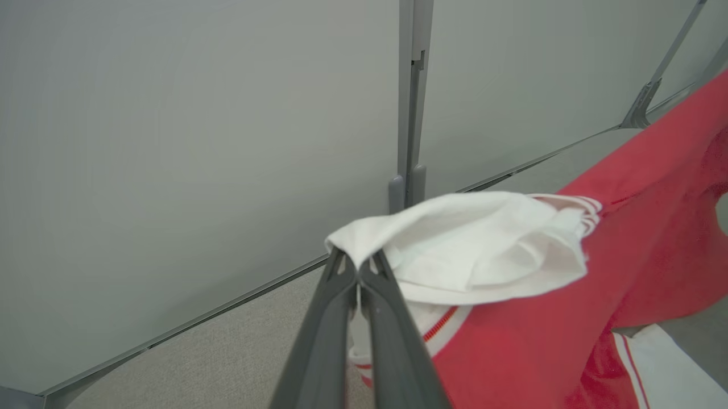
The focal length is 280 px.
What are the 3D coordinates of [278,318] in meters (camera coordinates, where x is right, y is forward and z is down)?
(-0.104, 0.332, 0.122)

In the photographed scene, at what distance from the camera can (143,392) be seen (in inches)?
11.31

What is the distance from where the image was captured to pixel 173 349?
319 mm

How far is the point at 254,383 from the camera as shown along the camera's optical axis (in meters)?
0.282

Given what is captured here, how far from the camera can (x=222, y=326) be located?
0.334 meters

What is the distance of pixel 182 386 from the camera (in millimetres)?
287

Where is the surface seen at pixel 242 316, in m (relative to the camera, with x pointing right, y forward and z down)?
(-0.151, 0.339, 0.123)

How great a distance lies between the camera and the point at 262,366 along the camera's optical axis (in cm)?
29.3

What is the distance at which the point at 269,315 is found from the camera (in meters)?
0.336

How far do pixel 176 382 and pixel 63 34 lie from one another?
339 millimetres

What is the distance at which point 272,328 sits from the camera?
1.065 ft
